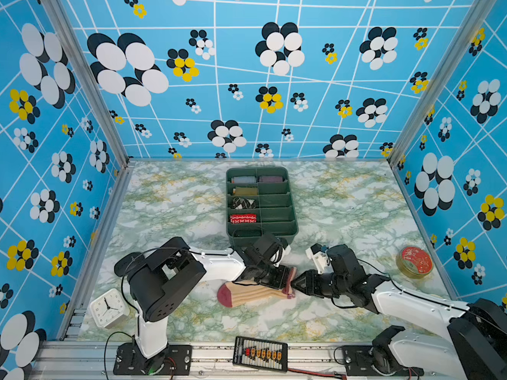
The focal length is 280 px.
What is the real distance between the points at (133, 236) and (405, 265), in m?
0.906
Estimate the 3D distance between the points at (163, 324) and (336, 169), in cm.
90.1
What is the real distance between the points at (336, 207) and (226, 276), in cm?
60.0
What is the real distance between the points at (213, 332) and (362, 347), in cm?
41.4
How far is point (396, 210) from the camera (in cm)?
105.6
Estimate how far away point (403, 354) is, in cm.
60.8
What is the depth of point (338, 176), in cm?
116.9
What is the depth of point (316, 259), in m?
0.823
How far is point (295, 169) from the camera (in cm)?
119.3
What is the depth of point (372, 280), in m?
0.655
